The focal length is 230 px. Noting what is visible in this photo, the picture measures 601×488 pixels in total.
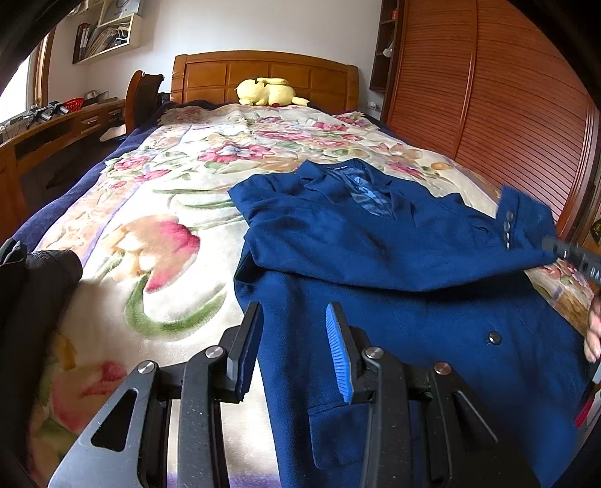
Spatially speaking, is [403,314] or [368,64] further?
[368,64]

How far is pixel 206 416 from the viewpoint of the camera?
46 mm

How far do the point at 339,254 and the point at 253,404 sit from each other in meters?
0.165

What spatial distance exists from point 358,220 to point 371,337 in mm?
173

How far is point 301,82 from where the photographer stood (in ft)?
4.536

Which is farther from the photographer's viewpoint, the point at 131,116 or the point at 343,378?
the point at 131,116

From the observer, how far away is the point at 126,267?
0.707 ft

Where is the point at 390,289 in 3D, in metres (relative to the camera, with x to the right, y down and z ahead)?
(0.099, 0.040, 0.224)

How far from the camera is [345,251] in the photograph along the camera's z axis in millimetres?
243

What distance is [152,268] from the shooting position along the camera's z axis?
22.1 centimetres

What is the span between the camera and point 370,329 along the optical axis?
184 millimetres

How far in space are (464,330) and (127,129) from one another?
129.8 centimetres

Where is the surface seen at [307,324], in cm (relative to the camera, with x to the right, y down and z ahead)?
(1.0, 5.9, 18.0)

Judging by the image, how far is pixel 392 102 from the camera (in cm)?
128.0

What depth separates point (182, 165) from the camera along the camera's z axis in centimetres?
48.7

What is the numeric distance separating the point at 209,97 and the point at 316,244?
1.621 metres

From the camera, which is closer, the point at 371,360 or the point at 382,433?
the point at 382,433

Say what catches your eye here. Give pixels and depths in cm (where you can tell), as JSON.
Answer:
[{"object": "desk", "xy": [56, 127]}, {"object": "wooden headboard", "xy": [216, 76], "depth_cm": 121.7}, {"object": "louvred wooden wardrobe", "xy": [488, 113]}, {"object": "blue blazer", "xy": [376, 270], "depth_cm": 22.8}]
